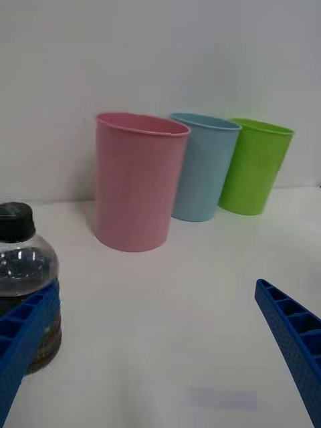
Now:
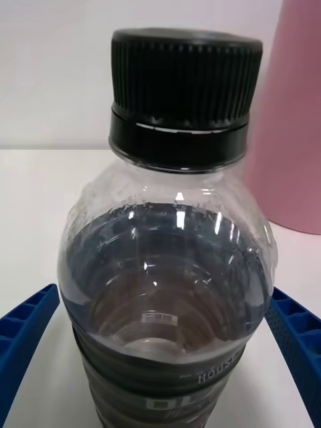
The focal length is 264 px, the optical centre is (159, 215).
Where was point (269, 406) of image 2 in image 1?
[91, 339]
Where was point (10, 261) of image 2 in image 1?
out of view
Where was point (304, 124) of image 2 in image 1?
[114, 192]
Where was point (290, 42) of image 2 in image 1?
[99, 151]
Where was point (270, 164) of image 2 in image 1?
[104, 214]
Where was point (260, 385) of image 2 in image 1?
[89, 332]
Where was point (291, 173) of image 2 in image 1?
[114, 218]
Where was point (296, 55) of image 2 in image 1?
[103, 158]
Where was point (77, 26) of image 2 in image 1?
out of view
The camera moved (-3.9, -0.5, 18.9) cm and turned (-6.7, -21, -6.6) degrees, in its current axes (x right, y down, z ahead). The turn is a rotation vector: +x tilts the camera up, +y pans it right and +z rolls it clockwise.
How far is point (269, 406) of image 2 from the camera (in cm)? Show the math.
Match in image 1: (91, 339)
Lens distortion: small
Corrected for the turn = (91, 339) rotated by (6.7, 21, 6.6) degrees = (179, 297)
Parallax in y = 297 − 406 = -109 px
Pixels from centre = 297 − 215 = 82 px
Depth = (focal length × move down − pixels from centre × move ahead) ÷ parallax = (264 × (-0.5) − 82 × 18.9) ÷ (-109) = (-132 − 1549.8) ÷ (-109) = -1681.8 ÷ (-109) = 15.4 cm
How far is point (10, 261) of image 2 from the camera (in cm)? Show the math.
Match in image 1: out of view, so can't triangulate
Estimated depth ≈ 24.4 cm
